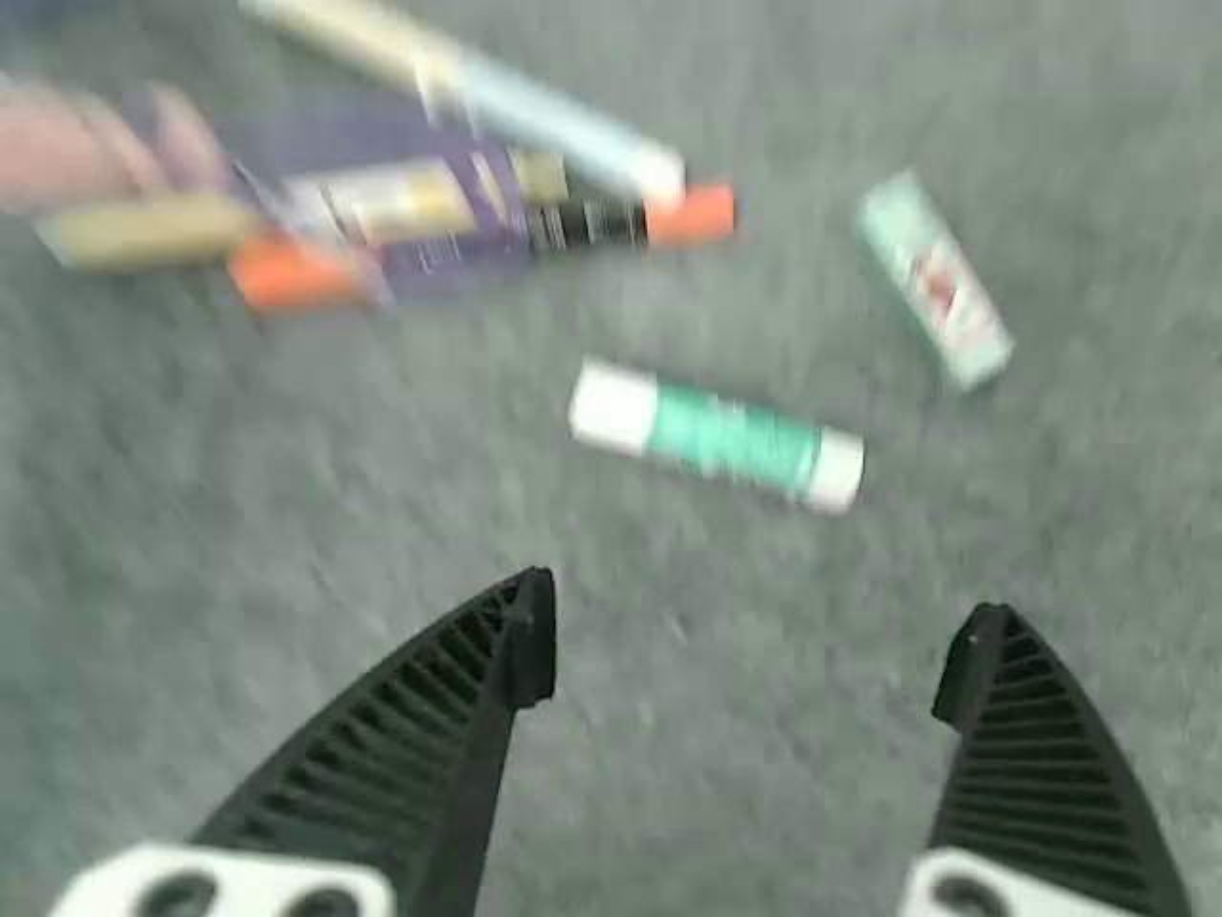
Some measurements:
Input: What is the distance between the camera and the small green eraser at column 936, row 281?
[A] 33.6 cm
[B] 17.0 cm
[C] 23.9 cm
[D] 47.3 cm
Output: [C]
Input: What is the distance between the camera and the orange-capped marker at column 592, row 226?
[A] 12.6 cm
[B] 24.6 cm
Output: [B]
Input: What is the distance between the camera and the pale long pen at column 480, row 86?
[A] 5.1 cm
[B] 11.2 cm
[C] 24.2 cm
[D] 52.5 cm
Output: [C]
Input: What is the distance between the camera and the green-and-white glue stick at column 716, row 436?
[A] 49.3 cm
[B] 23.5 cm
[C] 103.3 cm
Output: [B]
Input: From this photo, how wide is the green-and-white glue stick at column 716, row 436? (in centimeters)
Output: 2.3 cm
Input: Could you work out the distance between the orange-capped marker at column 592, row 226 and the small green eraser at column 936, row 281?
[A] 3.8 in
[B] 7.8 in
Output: [A]
